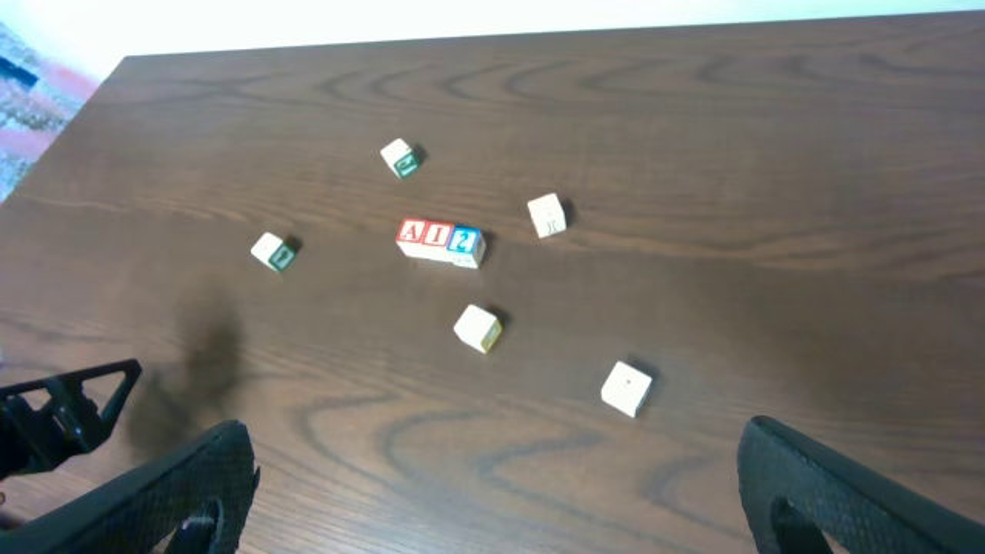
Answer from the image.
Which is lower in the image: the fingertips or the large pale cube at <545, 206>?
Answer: The fingertips
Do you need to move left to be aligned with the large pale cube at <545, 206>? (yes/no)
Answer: No
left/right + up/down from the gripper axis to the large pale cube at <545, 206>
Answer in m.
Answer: 0.056 meters to the right, 0.079 meters down
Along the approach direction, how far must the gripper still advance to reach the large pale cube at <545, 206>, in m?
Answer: 0.425 meters
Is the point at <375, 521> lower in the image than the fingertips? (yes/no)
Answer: Yes
